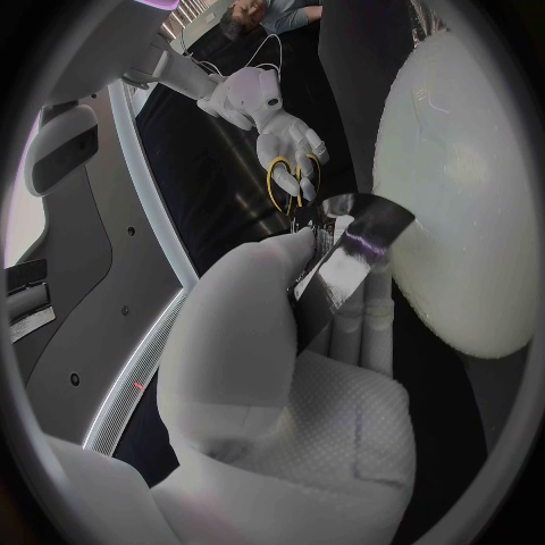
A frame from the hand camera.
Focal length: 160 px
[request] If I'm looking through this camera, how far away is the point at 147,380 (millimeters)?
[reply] ~1016 mm.
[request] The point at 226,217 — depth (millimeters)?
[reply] ~1392 mm.
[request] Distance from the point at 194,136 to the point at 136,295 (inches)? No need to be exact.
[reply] ~52 in.
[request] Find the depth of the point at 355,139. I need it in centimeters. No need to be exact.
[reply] ~41 cm.
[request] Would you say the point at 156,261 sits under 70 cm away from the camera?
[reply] No.
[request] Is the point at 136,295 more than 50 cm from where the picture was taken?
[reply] Yes.
